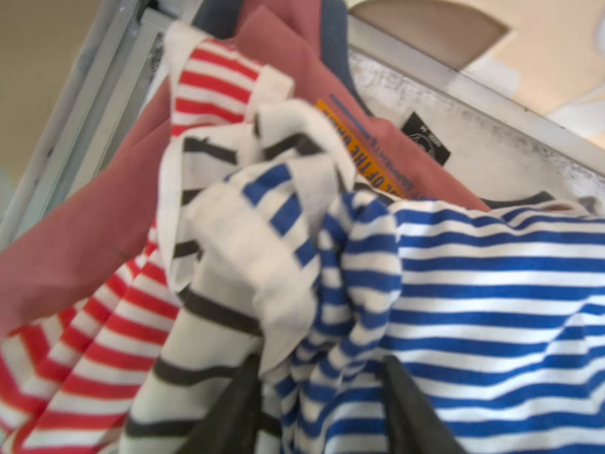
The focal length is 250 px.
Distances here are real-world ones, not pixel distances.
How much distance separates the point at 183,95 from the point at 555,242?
0.512 feet

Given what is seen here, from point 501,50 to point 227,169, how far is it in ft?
0.663

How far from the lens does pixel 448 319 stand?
0.298ft

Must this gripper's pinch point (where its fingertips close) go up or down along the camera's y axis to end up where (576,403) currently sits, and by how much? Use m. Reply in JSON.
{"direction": "down", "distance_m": 0.019}

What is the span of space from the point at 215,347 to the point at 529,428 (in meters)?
0.125

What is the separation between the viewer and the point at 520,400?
95 millimetres

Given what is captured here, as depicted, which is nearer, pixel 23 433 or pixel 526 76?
pixel 23 433

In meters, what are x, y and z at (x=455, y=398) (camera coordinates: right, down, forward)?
(0.057, 0.060, 0.090)

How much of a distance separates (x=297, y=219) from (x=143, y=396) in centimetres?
6.3

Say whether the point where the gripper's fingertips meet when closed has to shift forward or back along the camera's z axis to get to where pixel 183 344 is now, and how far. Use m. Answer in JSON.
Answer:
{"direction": "back", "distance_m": 0.020}

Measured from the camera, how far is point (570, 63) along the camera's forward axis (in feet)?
0.499

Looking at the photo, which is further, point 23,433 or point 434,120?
point 434,120

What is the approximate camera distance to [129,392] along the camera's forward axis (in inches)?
3.76

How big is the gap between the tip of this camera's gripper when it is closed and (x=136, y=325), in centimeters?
6.9

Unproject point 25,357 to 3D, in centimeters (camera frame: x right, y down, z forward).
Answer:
(-8.8, 3.9, 8.9)

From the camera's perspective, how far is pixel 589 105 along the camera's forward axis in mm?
172

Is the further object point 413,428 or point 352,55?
point 352,55

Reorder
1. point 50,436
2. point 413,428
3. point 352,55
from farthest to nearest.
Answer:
point 352,55
point 50,436
point 413,428

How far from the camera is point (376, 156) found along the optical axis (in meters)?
0.123

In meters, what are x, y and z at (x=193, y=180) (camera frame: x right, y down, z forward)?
(-0.037, -0.015, 0.091)

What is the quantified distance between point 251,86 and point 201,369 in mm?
95

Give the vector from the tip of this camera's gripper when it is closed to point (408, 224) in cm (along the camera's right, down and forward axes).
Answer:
(3.4, -5.1, 0.1)

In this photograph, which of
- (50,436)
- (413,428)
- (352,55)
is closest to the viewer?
(413,428)

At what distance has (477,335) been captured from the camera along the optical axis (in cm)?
9.1

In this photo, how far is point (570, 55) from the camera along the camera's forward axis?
147mm

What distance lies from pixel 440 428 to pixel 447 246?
0.057 m

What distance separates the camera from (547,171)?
17.5cm
